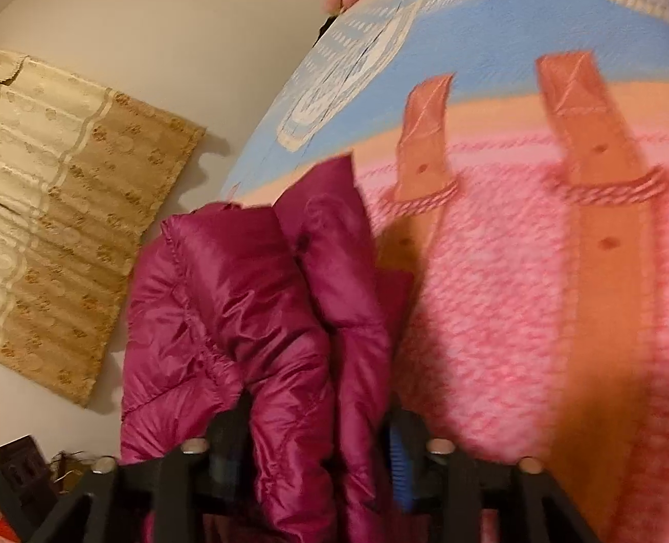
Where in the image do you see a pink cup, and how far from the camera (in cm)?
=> Not in frame.
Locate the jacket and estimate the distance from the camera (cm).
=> (x=235, y=301), 11.3 centimeters
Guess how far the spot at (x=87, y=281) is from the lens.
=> ~109.5 centimeters.
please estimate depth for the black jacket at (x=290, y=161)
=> No black jacket in view.
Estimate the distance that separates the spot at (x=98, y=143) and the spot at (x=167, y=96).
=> ~45.4 centimeters.
